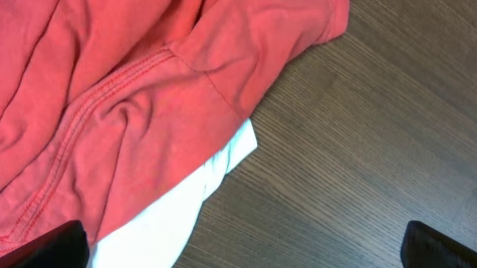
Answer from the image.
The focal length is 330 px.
Operator: Would you need to slide right to line up with the sleeve at (279, 14)?
Robot: Yes
Operator: Forward gap along the approach axis between gripper tips and the sleeve at (279, 14)?
Robot: 14.4 cm
Operator: The red garment at (56, 14): how far in front of the fingers, along the direction the hand points?
Robot: 10.7 cm
Operator: How much up-down offset separates the sleeve at (279, 14) from the TCP's approach line in the tool frame?
Robot: Up: 4.3 cm
Operator: Based on the wrist camera, what up or down move of the end effector aligns it with the red garment at (56, 14)?
Robot: Up: 4.8 cm
Operator: Is the gripper currently to the right of the red garment at (56, 14), so that it must move left?
Robot: Yes
